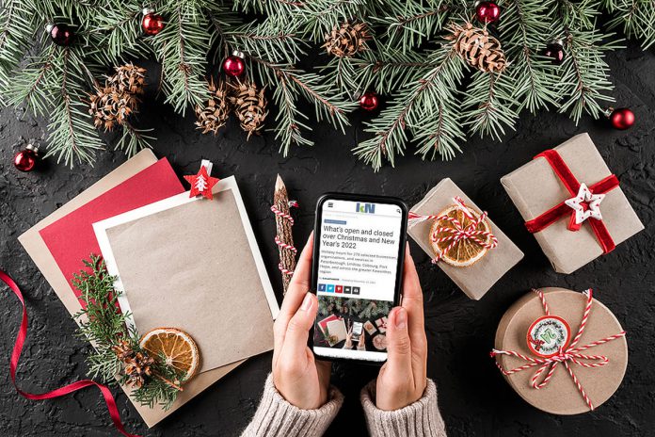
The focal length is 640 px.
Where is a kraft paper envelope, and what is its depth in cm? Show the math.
Position in the image: (69, 295)
Edge pixels: (71, 201), (174, 410)
Span in pixels = √((174 - 71)² + (410 - 201)²) = 233 px
Real span ≈ 22.7 cm
Distance = focal length × real span / span in pixels = 640 × 22.7 / 233 = 62.4 cm
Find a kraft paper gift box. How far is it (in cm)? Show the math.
Position in the image: (553, 192)
Edge pixels: (536, 158), (602, 252)
Span in pixels = √((602 - 536)² + (252 - 158)²) = 115 px
Real span ≈ 10.5 cm
Distance = focal length × real span / span in pixels = 640 × 10.5 / 115 = 58.4 cm
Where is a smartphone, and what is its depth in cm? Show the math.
Position in the image: (356, 274)
Edge pixels: (346, 359), (365, 195)
Span in pixels = √((365 - 346)² + (359 - 195)²) = 165 px
Real span ≈ 14.0 cm
Distance = focal length × real span / span in pixels = 640 × 14.0 / 165 = 54.3 cm
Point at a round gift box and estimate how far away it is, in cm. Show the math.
Position in the image: (561, 378)
Edge pixels: (508, 309), (615, 391)
Span in pixels = √((615 - 508)² + (391 - 309)²) = 135 px
Real span ≈ 12.3 cm
Distance = focal length × real span / span in pixels = 640 × 12.3 / 135 = 58.3 cm
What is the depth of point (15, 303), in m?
0.63
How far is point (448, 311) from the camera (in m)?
0.62
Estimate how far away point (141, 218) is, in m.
0.61
